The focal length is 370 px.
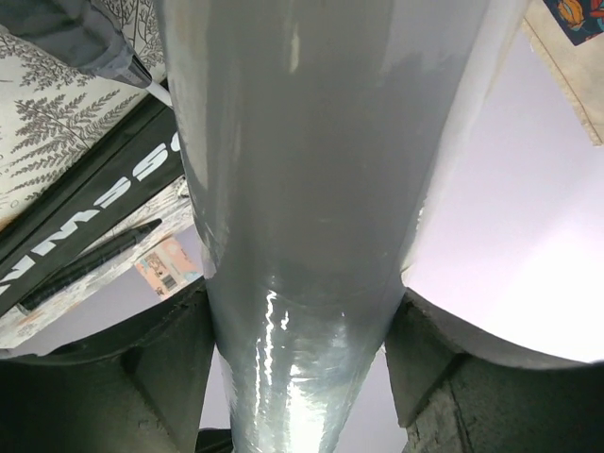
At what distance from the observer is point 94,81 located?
17.9 centimetres

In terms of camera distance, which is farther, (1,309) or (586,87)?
(1,309)

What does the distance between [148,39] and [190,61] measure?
0.145 metres

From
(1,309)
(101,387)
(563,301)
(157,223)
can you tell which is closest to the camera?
(101,387)

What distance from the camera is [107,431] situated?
6.6 cm

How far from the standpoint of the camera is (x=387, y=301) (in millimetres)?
101

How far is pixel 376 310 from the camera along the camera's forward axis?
0.101 metres

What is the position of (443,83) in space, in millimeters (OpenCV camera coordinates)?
(23, -25, 61)

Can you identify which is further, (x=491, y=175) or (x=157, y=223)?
(x=491, y=175)

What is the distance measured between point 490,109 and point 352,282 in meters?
0.592

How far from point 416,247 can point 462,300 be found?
2.759 ft

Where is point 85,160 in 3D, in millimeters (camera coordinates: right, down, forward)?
(-141, -45, 235)

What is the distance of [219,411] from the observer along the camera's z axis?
0.900m

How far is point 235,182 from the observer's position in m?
0.073

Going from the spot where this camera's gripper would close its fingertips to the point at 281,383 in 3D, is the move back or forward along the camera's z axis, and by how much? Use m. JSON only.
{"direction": "back", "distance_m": 0.035}

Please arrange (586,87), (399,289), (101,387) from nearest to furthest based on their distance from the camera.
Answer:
1. (101,387)
2. (399,289)
3. (586,87)

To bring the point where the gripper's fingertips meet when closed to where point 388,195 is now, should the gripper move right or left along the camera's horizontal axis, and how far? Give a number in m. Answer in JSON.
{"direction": "right", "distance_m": 0.019}

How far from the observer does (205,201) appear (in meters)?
0.083

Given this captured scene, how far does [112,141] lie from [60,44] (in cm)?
13.2

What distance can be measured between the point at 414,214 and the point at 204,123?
48 mm

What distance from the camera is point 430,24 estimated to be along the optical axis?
0.054 m

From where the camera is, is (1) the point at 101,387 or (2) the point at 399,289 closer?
(1) the point at 101,387

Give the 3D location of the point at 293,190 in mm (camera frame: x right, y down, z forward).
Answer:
(-2, -8, 71)

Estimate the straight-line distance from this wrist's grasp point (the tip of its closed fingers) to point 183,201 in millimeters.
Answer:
495

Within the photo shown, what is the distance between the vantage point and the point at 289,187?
0.231 ft

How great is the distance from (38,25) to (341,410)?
0.153 meters

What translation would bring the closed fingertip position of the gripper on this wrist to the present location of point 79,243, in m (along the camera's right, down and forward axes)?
(-0.229, -0.005, 0.228)
